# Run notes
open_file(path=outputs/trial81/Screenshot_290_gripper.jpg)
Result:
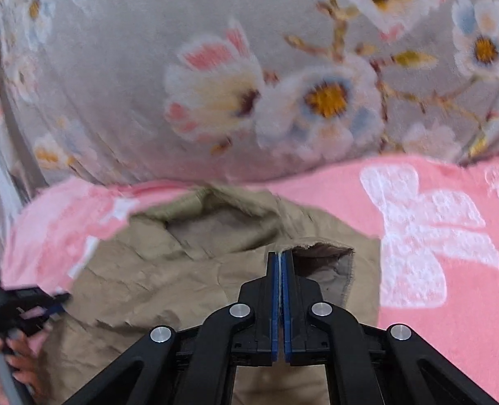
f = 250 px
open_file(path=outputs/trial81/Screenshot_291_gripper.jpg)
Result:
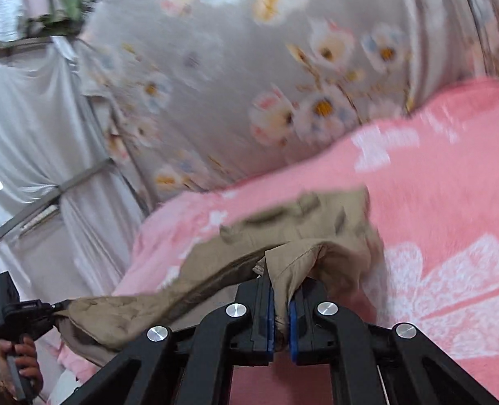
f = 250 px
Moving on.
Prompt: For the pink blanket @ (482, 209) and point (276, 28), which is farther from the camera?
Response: That would be point (276, 28).

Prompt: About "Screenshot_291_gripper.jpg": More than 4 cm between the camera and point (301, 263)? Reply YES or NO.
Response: YES

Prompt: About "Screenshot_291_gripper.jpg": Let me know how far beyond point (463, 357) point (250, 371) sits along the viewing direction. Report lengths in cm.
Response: by 15.3 cm

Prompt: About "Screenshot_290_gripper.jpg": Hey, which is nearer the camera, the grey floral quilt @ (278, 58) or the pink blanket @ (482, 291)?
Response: The pink blanket sits closer.

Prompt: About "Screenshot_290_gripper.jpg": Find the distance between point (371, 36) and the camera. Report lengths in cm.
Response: I'd say 27.6 cm.

